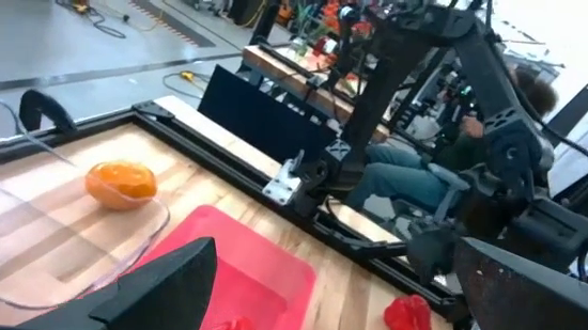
If I wanted my jaws lined up with the orange lumpy toy vegetable at x=121, y=186, how far would I slide sideways? Report lengths in m. Tell me briefly.
Maybe 0.257 m left.
Going 0.5 m along the direction the fingers point: short of the orange lumpy toy vegetable at x=121, y=186 still?
no
